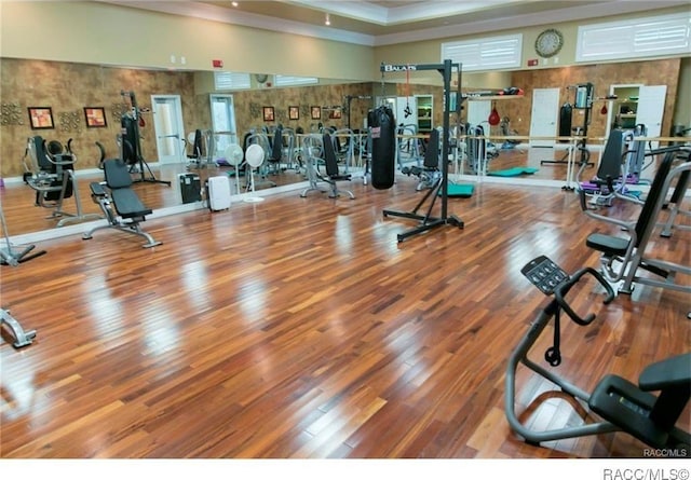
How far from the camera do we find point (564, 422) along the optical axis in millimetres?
2092

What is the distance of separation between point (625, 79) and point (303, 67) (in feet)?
19.4

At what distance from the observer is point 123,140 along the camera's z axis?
624 cm

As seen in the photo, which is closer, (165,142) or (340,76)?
(165,142)

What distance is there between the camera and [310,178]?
8.09m

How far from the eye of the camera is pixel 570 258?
4379mm

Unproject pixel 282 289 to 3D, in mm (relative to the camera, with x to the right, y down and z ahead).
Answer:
(-524, 412, 3756)

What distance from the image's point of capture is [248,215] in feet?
21.9

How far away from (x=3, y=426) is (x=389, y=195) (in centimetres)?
635

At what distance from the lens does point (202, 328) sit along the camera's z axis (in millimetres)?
3096

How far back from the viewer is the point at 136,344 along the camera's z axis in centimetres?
290

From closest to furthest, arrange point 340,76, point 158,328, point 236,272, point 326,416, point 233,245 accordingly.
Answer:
point 326,416 < point 158,328 < point 236,272 < point 233,245 < point 340,76

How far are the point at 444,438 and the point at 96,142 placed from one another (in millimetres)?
5843

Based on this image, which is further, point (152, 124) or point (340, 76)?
point (340, 76)

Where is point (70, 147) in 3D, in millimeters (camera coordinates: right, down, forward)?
(-3499, -1182, 5766)

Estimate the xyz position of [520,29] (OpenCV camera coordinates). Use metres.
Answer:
(3.32, -3.99, 8.57)

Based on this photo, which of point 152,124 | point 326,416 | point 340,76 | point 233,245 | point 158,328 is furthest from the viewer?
point 340,76

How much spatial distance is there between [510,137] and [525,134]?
111 inches

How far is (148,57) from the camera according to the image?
650cm

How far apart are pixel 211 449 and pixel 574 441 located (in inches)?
62.0

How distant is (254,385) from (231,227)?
12.5 feet

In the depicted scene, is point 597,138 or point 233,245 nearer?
point 233,245

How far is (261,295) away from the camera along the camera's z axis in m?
3.65
